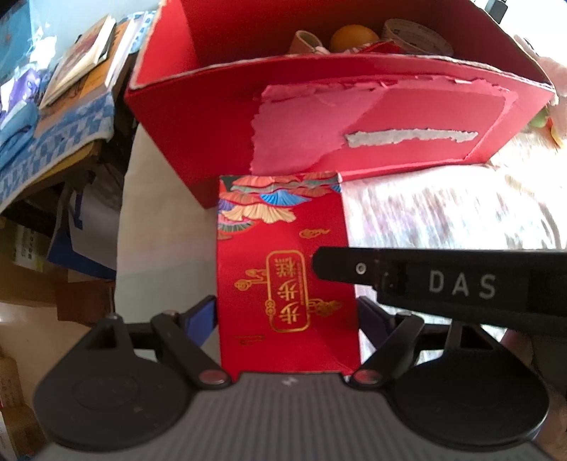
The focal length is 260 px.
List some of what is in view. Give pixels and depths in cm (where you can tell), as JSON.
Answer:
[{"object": "big open box", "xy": [198, 117], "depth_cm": 9.9}, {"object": "small box", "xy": [287, 270], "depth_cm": 13.5}, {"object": "orange", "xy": [354, 37], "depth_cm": 18.6}, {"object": "cup", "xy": [307, 43]}, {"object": "tape roll", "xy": [415, 35], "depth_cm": 20.0}]

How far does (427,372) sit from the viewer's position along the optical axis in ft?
0.18

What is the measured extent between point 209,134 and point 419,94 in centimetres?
10.4

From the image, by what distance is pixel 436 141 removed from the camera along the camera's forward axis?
6.03 inches

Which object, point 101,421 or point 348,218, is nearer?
point 101,421

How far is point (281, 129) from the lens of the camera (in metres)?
0.12

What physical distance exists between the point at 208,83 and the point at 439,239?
185mm

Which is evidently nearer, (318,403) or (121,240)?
(318,403)

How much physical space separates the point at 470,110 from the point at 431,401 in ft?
0.52

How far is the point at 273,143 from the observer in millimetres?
130

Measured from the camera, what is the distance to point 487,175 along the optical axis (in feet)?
0.63

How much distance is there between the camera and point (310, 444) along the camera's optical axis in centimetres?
3.8

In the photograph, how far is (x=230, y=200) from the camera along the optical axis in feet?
0.47

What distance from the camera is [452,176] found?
0.19 meters

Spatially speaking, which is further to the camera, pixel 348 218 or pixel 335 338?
pixel 348 218

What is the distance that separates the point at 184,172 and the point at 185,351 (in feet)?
0.34

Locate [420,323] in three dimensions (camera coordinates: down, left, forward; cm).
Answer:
(3.3, -5.2, 8.8)

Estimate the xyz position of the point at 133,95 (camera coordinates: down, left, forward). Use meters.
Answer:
(-0.053, 0.056, 0.074)
